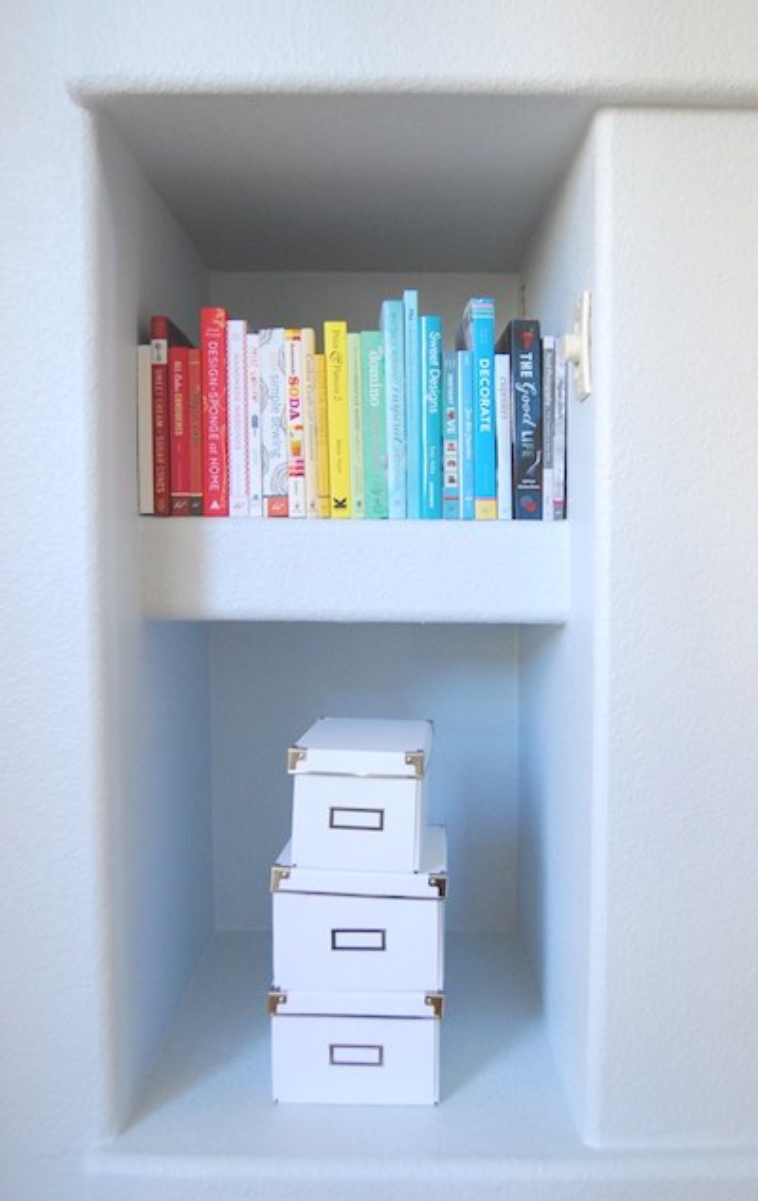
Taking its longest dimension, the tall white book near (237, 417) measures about twenty-five centimetres.
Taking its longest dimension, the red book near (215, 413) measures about twenty-six centimetres.
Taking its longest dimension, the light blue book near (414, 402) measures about twenty-nine centimetres.
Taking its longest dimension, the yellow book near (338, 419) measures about twenty-four centimetres.
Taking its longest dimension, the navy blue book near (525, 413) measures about twenty-five centimetres.
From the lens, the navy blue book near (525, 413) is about one hundred forty-eight centimetres away.
